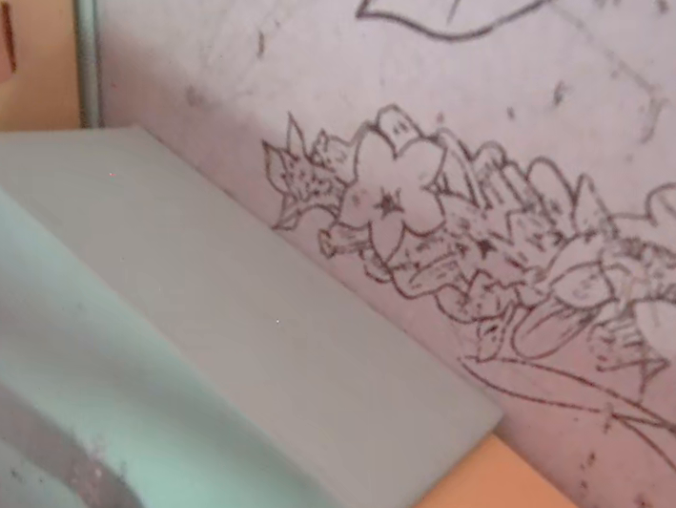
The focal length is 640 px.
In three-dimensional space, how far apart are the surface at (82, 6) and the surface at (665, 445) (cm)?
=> 12.9
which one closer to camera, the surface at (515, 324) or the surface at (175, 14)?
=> surface at (515, 324)
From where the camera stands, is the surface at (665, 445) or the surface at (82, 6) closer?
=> surface at (665, 445)
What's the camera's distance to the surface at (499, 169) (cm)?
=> 9.3
